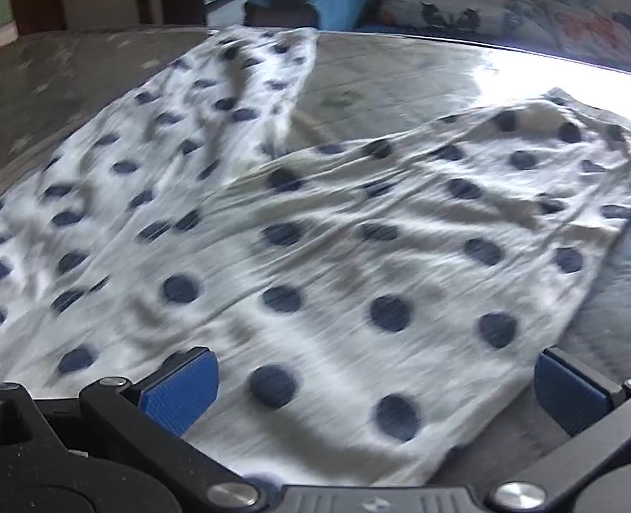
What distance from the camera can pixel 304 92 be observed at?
0.394m

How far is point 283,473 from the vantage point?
0.165 meters

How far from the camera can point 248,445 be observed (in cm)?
17.5

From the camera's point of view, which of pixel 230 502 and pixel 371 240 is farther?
pixel 371 240

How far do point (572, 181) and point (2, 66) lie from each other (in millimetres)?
728

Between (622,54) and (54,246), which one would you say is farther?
(622,54)

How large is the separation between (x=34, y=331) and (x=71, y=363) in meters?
0.032

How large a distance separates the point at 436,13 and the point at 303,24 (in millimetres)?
486

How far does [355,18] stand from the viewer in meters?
1.387

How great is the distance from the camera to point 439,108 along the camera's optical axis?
358 mm

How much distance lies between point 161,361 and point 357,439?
9.3 centimetres

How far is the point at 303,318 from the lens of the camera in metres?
0.220

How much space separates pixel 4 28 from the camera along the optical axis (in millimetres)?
3167

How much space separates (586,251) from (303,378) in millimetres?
162

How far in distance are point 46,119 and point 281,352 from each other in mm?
370

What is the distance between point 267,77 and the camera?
40.5 centimetres

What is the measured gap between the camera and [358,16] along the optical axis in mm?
1411

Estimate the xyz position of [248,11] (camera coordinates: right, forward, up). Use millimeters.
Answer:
(-199, 1216, 664)

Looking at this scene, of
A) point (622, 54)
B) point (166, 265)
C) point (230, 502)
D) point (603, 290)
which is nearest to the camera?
point (230, 502)

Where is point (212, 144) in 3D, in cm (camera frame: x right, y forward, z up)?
(-7.6, 34.6, 8.1)

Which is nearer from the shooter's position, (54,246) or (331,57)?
(54,246)

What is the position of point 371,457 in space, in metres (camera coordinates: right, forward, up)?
(0.019, 0.167, -0.073)

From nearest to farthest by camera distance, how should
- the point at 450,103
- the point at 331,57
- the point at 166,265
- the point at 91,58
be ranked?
the point at 166,265 < the point at 450,103 < the point at 331,57 < the point at 91,58
